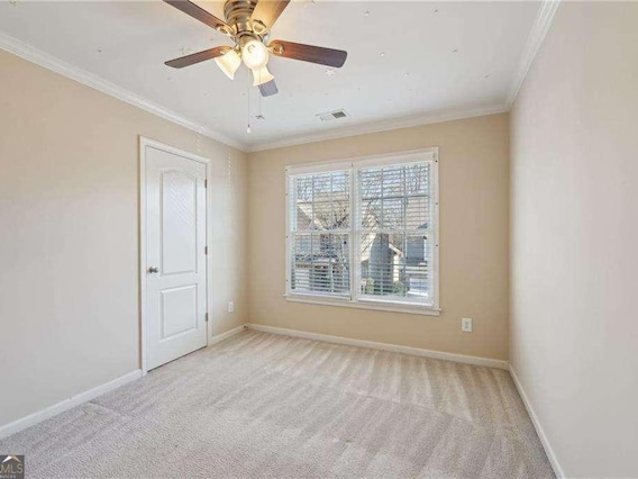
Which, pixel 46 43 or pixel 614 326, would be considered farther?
pixel 46 43

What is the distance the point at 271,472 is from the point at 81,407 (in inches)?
64.4

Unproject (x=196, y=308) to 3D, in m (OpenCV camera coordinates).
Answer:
(-1.37, 0.77, 3.48)

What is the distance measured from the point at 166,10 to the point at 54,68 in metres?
1.14

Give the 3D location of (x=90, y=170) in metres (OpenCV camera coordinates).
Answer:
(-1.80, -0.54, 2.44)

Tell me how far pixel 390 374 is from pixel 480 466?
1.16 metres

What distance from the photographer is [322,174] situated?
12.7 feet

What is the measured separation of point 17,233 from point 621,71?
3175mm

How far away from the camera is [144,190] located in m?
2.88

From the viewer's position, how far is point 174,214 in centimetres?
321

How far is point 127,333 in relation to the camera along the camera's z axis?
2743 millimetres

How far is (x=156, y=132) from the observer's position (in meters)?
3.01

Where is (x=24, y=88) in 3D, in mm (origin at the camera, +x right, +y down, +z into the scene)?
(-1966, -1007, 2062)

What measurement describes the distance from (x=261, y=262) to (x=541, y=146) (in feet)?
10.6

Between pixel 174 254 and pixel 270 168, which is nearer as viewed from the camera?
pixel 174 254

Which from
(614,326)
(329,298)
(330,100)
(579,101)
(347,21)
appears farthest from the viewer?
(329,298)

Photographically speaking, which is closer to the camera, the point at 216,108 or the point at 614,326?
the point at 614,326

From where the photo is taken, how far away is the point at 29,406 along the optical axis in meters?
2.08

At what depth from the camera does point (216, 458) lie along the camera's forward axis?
180cm

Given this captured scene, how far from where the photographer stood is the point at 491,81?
257 centimetres

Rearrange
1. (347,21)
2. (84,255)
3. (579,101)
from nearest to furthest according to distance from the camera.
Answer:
(579,101), (347,21), (84,255)

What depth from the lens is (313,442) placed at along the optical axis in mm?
1949

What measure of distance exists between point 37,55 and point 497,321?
423 centimetres
